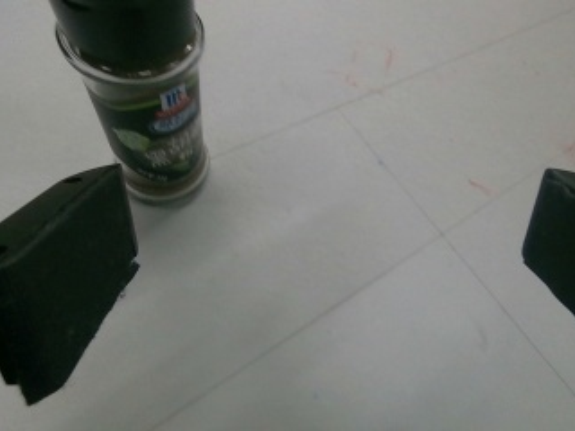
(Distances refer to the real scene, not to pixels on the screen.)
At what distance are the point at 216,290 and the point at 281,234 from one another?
39 mm

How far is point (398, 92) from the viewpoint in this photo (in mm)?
237

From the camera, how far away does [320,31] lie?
253 mm

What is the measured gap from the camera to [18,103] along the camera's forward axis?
0.197 m

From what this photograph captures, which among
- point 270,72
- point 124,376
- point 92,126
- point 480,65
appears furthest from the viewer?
point 480,65

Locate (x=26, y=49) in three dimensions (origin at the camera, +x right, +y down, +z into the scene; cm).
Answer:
(-14.0, -8.9, 21.4)

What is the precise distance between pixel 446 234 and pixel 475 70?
5.21 inches

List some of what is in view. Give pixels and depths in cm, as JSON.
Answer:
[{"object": "spice jar", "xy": [144, 108], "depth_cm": 12.7}]

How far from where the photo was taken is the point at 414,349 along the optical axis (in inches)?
6.50

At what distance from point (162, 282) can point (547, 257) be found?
13.8cm

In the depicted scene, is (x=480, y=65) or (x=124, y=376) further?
(x=480, y=65)

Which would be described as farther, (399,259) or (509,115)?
(509,115)

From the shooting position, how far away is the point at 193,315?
0.525ft

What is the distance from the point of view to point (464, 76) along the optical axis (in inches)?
9.93

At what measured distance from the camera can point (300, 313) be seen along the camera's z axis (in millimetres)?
166

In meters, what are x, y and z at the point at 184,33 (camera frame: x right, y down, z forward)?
(-0.030, -0.053, 0.115)

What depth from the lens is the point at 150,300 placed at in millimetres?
160

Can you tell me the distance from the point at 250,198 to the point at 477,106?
15.9cm
